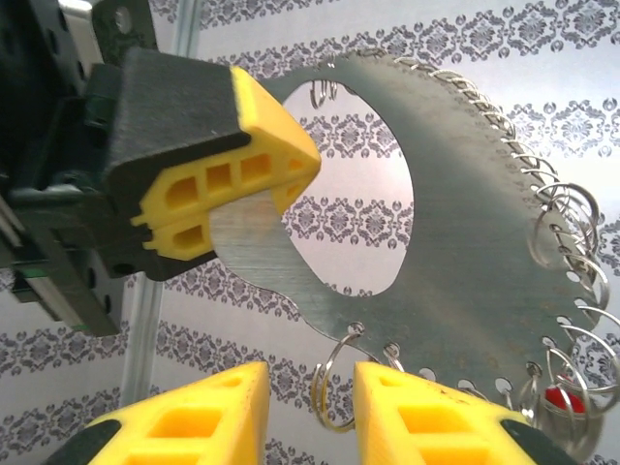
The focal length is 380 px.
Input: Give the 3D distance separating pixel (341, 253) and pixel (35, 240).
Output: 51.4 centimetres
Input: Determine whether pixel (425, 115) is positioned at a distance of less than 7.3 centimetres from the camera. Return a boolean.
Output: False
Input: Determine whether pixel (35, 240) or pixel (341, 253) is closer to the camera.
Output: Pixel (35, 240)
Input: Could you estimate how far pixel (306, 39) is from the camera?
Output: 66.0 centimetres
